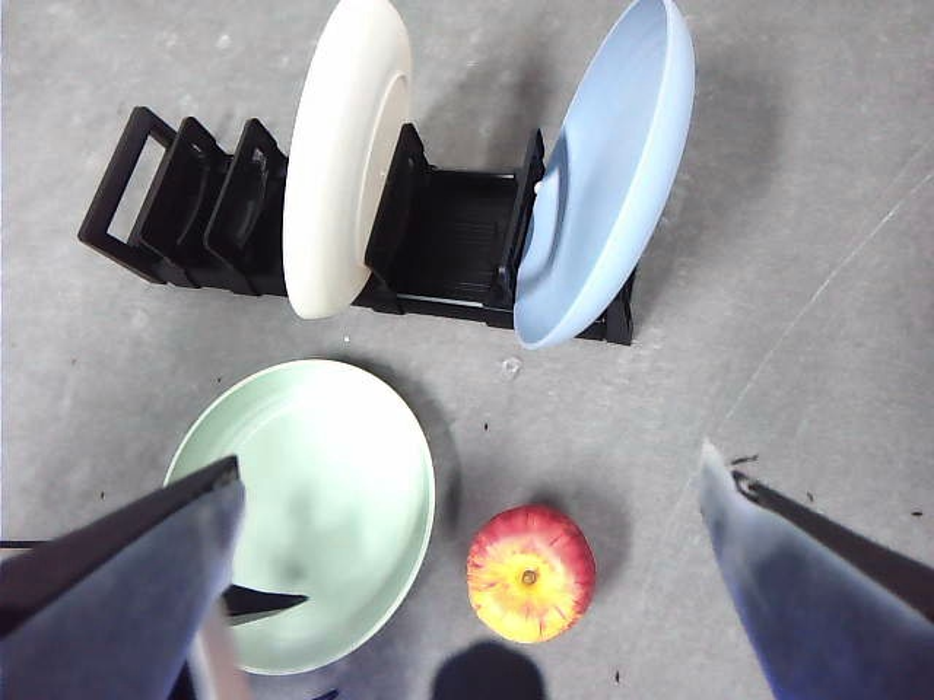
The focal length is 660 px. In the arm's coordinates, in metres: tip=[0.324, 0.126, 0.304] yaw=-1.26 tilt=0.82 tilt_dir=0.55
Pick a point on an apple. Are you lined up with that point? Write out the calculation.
Apple: pixel (533, 573)
Going straight down, the gripper lands at: (584, 576)
Offset right in the picture ≈ -0.026 m
Offset up in the picture ≈ 0.001 m
Picture right, in the arm's axes = (cos(yaw), sin(yaw)) = (cos(-1.26), sin(-1.26)) = (0.306, -0.952)
Picture up, in the arm's axes = (-sin(yaw), cos(yaw)) = (0.952, 0.306)
Move = offset right × picture right + offset up × picture up = -0.026 × (0.306, -0.952) + 0.001 × (0.952, 0.306) = (-0.007, 0.025) m
Goal = tip + move = (0.324, 0.126) + (-0.007, 0.025) = (0.317, 0.151) m
Distance to move = √((-0.007)² + 0.025²) = 0.026 m
Lined up (within 0.02 m)? 0.026 ≥ 0.02, so no
